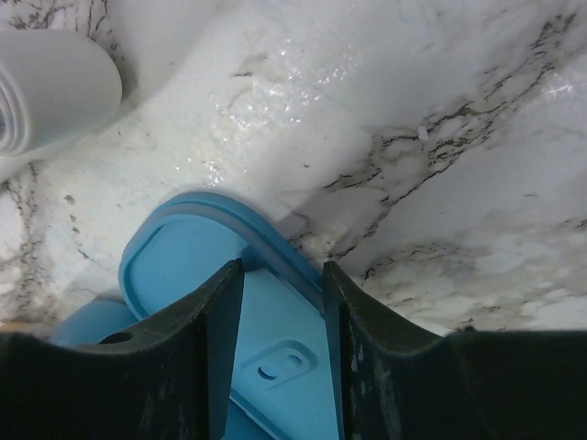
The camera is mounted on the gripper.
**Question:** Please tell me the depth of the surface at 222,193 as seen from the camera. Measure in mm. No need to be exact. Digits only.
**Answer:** 149

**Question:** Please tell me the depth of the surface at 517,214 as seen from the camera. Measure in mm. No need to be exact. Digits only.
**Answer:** 116

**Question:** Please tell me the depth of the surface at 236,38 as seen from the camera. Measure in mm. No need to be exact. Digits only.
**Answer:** 117

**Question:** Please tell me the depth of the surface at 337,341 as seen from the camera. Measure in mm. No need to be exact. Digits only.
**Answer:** 97

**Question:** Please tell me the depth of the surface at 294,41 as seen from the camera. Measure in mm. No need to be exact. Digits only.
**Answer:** 112

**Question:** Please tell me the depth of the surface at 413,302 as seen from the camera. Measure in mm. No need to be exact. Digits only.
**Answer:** 146

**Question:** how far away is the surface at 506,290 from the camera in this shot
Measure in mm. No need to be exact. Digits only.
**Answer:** 131

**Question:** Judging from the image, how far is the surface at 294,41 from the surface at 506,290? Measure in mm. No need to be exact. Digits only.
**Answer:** 114

